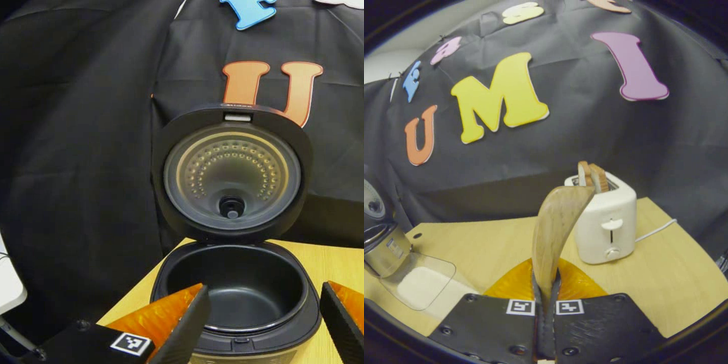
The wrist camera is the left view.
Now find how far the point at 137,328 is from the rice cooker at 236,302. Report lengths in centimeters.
30.5 cm
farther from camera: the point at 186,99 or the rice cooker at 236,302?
The point at 186,99
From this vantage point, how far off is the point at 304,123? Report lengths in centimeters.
53.2 cm
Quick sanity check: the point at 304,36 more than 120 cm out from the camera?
No
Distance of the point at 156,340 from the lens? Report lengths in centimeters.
8.0 cm
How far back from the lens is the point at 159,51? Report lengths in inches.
30.0 in
